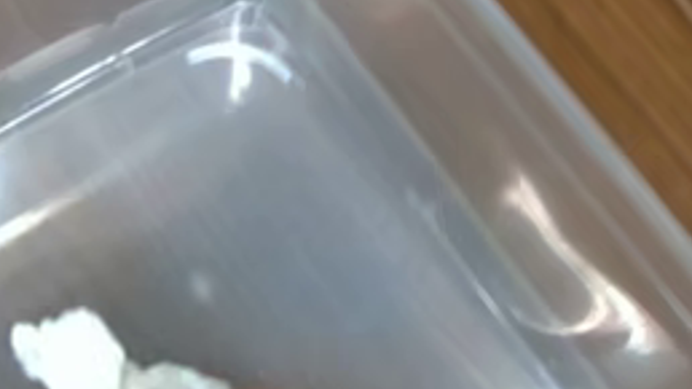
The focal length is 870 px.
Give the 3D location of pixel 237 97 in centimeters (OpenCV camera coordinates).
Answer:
(-4.1, -3.5, 33.3)

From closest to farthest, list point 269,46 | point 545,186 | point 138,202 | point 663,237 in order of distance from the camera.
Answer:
point 663,237
point 545,186
point 138,202
point 269,46

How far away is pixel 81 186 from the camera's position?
313 millimetres

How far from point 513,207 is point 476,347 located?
5.3cm

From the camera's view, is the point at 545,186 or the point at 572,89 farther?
the point at 572,89

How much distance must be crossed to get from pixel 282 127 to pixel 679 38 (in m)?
0.17

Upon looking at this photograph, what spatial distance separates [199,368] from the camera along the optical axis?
0.960 feet

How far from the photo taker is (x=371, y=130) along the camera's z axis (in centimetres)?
33.3

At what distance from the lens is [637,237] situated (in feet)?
0.78

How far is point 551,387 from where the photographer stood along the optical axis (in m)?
0.30

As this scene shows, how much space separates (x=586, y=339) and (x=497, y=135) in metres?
0.08

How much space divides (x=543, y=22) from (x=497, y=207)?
0.337 ft

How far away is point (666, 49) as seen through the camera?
14.68 inches

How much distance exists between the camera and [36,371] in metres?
0.27

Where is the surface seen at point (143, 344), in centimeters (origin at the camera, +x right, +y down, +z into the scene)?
(-6.9, 5.1, 29.3)

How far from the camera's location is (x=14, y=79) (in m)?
0.31

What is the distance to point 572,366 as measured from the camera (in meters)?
0.31

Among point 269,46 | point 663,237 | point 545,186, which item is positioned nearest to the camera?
point 663,237

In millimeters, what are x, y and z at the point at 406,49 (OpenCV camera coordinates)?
(20, -47, 293)

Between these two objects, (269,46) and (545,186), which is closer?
(545,186)

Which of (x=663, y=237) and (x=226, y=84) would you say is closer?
(x=663, y=237)

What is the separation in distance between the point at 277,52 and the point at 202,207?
6.9 cm

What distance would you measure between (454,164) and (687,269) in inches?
4.24
